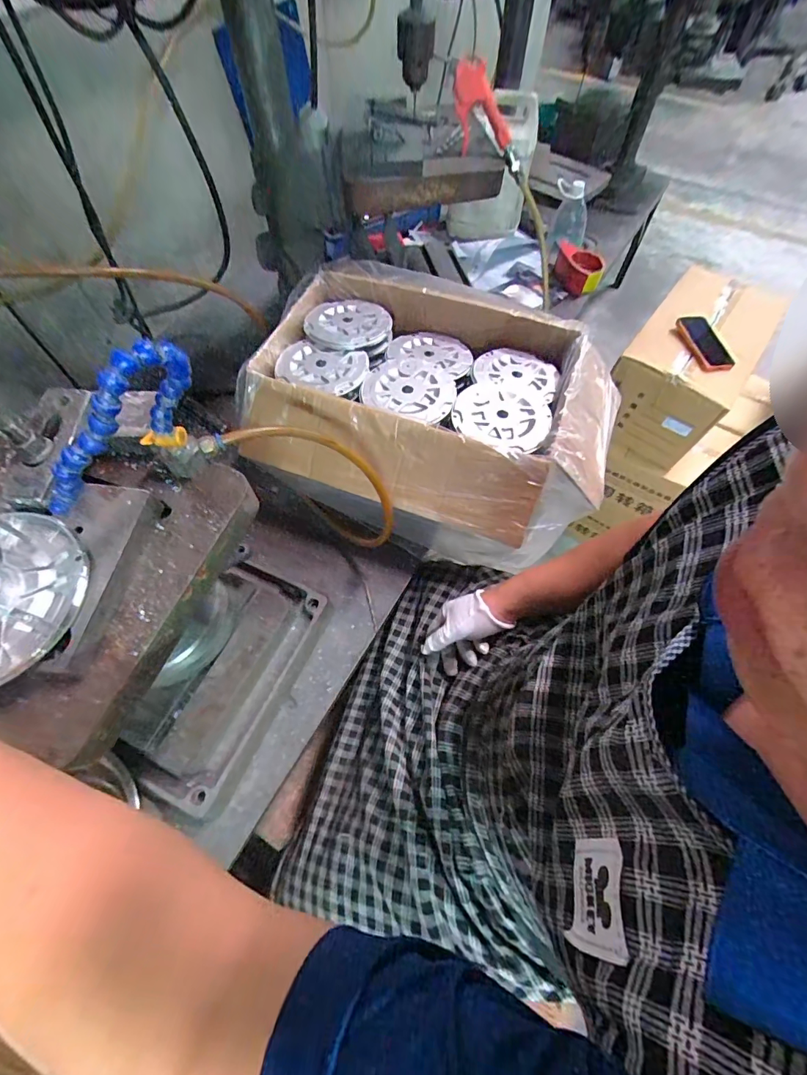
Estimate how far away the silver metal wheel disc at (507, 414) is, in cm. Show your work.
Edges: (454, 402), (548, 434)
Physical size ≈ 13.7 cm
Size in pixels = sqrt((548 - 454)^2 + (434 - 402)^2) = 99 px
Focal length ≈ 430 px
Distance = focal length * physical size / size in pixels = 430 * 13.7 / 99 = 59.5 cm
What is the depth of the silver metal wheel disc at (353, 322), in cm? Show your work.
Edges: (302, 324), (393, 324)
Physical size ≈ 14.5 cm
Size in pixels = 393 - 302 = 91 px
Distance = focal length * physical size / size in pixels = 430 * 14.5 / 91 = 68.5 cm
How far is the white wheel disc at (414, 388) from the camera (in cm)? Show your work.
Edges: (366, 375), (454, 403)
Physical size ≈ 13.6 cm
Size in pixels = sqrt((454 - 366)^2 + (403 - 375)^2) = 92 px
Distance = focal length * physical size / size in pixels = 430 * 13.6 / 92 = 63.6 cm
